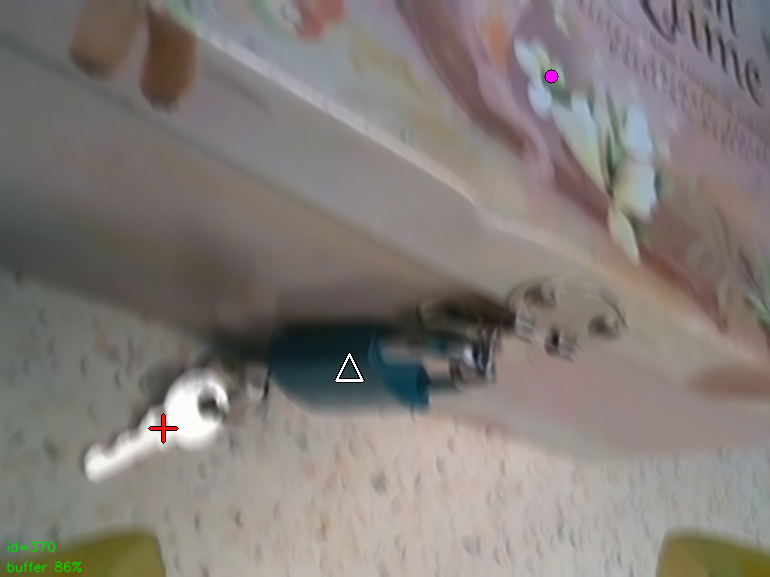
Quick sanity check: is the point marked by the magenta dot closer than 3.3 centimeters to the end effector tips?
No.
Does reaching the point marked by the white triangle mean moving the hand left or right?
left
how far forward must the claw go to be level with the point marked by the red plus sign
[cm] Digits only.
4.9
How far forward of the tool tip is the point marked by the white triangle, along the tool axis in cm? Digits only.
4.6
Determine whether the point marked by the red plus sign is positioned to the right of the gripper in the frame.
No.
